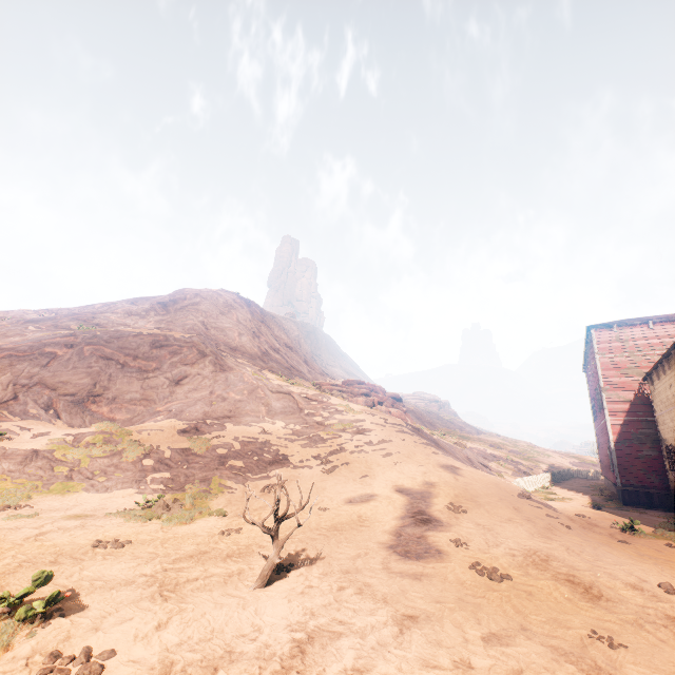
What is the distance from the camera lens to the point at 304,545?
8.60 m

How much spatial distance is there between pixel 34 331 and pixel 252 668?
3580cm

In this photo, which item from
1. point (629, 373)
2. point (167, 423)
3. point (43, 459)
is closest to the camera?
point (43, 459)

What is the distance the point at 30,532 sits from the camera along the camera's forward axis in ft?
28.5

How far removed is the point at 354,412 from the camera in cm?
2278

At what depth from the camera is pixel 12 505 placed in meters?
10.7

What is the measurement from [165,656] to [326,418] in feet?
57.7

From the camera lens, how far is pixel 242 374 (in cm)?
2564

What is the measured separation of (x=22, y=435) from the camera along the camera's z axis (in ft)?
51.2

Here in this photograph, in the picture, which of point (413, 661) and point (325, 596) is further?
point (325, 596)

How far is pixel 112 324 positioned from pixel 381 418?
2945 centimetres

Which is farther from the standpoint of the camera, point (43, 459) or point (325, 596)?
point (43, 459)

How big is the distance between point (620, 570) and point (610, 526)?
7.38 meters

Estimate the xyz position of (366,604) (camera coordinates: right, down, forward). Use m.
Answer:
(0.50, 4.63, 5.84)

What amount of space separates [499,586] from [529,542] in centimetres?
326

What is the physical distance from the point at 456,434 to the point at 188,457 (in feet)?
167

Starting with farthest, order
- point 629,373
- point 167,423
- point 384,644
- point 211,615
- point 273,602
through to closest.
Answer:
point 629,373, point 167,423, point 273,602, point 211,615, point 384,644

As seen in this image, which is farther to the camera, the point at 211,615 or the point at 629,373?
the point at 629,373

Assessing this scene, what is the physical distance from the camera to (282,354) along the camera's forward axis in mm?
43406

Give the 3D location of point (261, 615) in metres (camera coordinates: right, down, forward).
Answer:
(-1.20, 4.37, 5.31)

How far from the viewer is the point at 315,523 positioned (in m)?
10.3

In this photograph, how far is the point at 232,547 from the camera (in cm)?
833

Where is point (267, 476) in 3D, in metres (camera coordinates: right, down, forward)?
(-3.09, 6.12, 14.89)
